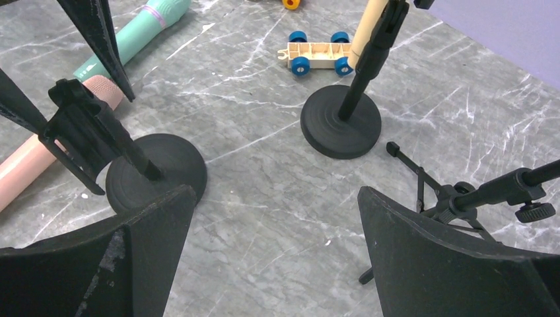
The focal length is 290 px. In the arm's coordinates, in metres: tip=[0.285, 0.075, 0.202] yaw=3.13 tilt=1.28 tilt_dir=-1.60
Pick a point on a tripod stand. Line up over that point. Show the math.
Tripod stand: at (516, 188)
Spot straight below the gripper: (269, 241)
Offset right in the picture ≈ 0.174 m
Offset up in the picture ≈ 0.018 m
Picture right, in the arm's axes = (cos(yaw), sin(yaw)) = (cos(3.13), sin(3.13)) = (-1.000, 0.012)
Picture up, in the arm's axes = (-sin(yaw), cos(yaw)) = (-0.012, -1.000)
Move = offset right × picture right + offset up × picture up = 0.174 × (-1.000, 0.012) + 0.018 × (-0.012, -1.000) = (-0.174, -0.016) m
Goal = tip + move = (0.285, 0.075) + (-0.174, -0.016) = (0.111, 0.059) m
Distance to move = √((-0.174)² + (-0.016)²) = 0.175 m
Lined up already (within 0.02 m)? 0.175 ≥ 0.02, so no
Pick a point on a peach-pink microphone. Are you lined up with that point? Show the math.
Peach-pink microphone: at (28, 162)
Spot straight below the gripper: (269, 241)
Offset right in the picture ≈ -0.269 m
Offset up in the picture ≈ 0.077 m
Picture right, in the arm's axes = (cos(yaw), sin(yaw)) = (cos(3.13), sin(3.13)) = (-1.000, 0.012)
Picture up, in the arm's axes = (-sin(yaw), cos(yaw)) = (-0.012, -1.000)
Move = offset right × picture right + offset up × picture up = -0.269 × (-1.000, 0.012) + 0.077 × (-0.012, -1.000) = (0.268, -0.080) m
Goal = tip + move = (0.285, 0.075) + (0.268, -0.080) = (0.553, -0.005) m
Distance to move = √(0.268² + (-0.080)²) = 0.280 m
Lined up (within 0.02 m)? 0.280 ≥ 0.02, so no
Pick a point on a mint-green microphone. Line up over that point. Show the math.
Mint-green microphone: at (142, 30)
Spot straight below the gripper: (269, 241)
Offset right in the picture ≈ -0.184 m
Offset up in the picture ≈ 0.279 m
Picture right, in the arm's axes = (cos(yaw), sin(yaw)) = (cos(3.13), sin(3.13)) = (-1.000, 0.012)
Picture up, in the arm's axes = (-sin(yaw), cos(yaw)) = (-0.012, -1.000)
Move = offset right × picture right + offset up × picture up = -0.184 × (-1.000, 0.012) + 0.279 × (-0.012, -1.000) = (0.181, -0.281) m
Goal = tip + move = (0.285, 0.075) + (0.181, -0.281) = (0.466, -0.206) m
Distance to move = √(0.181² + (-0.281)²) = 0.334 m
Lined up already (within 0.02 m)? 0.334 ≥ 0.02, so no
